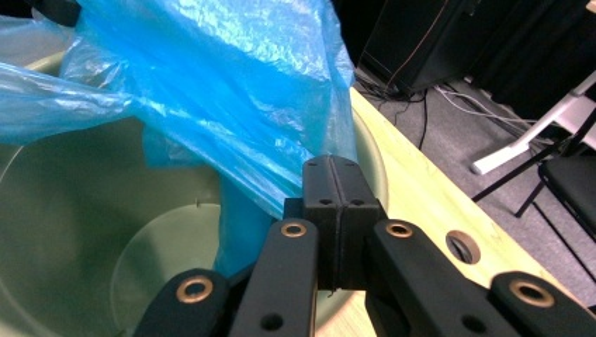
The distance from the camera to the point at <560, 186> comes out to 0.858 m.
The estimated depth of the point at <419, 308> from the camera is 0.051 m.
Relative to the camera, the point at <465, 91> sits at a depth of 1.963 m.
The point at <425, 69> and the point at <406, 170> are 1.289 m apart.
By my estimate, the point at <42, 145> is 0.182 m from the camera.
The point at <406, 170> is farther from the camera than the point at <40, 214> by 0.295 m.
